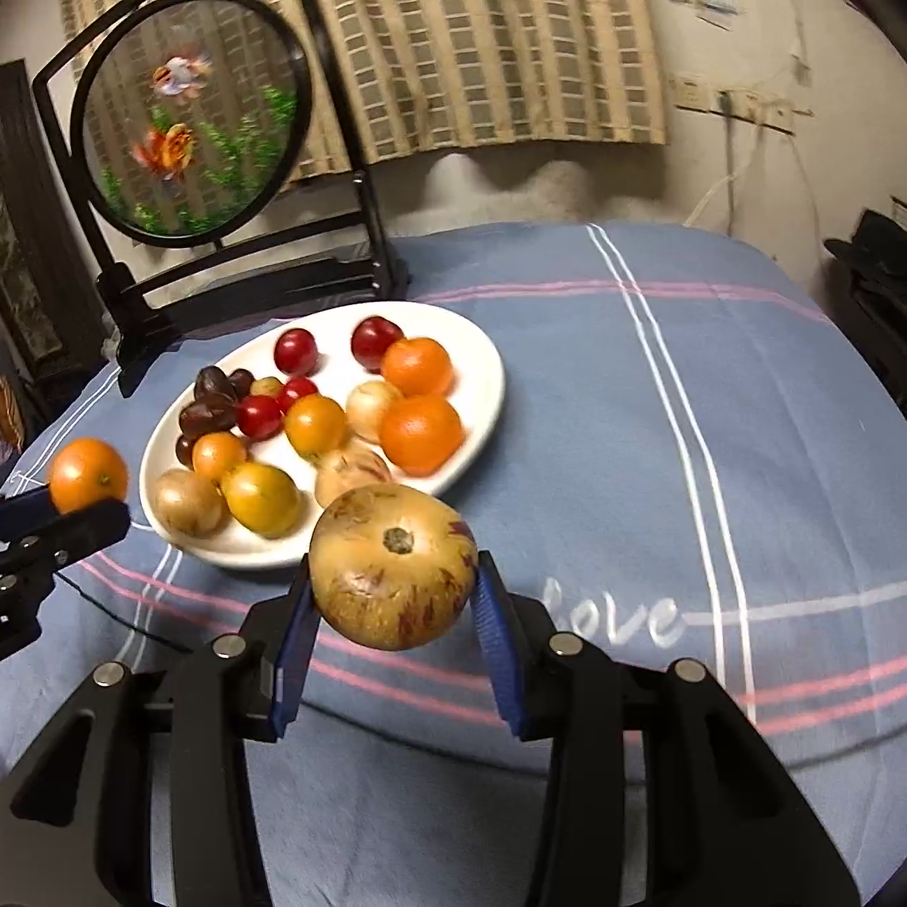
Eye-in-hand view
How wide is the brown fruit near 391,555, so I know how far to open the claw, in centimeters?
About 4.2 cm.
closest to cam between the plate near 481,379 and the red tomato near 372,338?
The plate.
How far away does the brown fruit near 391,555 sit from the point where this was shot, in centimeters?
About 10.1 cm.
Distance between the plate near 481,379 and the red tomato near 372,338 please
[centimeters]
About 9.0 cm.
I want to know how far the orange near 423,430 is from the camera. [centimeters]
About 21.5 cm.
